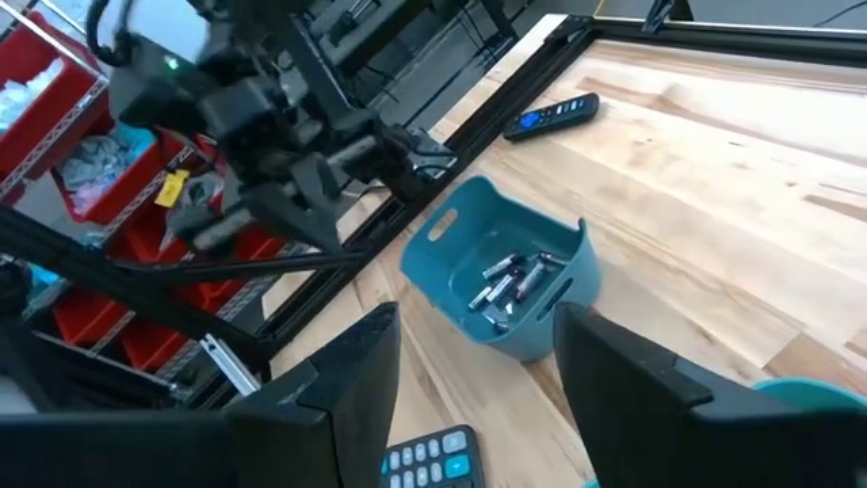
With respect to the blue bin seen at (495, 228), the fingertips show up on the left side of the frame.
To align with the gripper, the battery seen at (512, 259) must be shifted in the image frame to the left.
